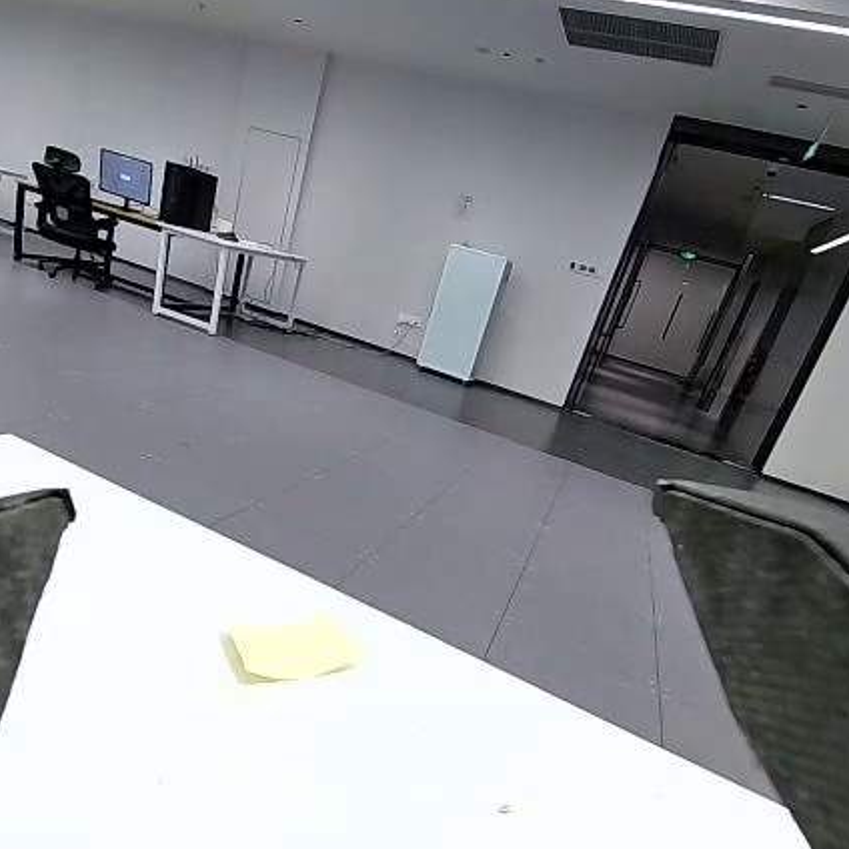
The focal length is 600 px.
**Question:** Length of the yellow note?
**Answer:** 83 millimetres

